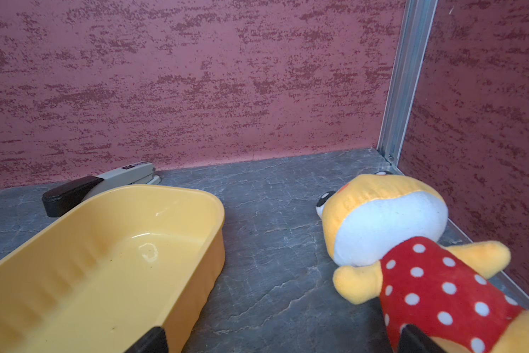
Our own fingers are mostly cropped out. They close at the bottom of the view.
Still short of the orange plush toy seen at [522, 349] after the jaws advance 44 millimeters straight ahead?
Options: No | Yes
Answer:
No
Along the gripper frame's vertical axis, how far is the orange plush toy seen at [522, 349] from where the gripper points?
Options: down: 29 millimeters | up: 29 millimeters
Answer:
down: 29 millimeters
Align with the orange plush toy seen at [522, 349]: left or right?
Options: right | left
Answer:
right
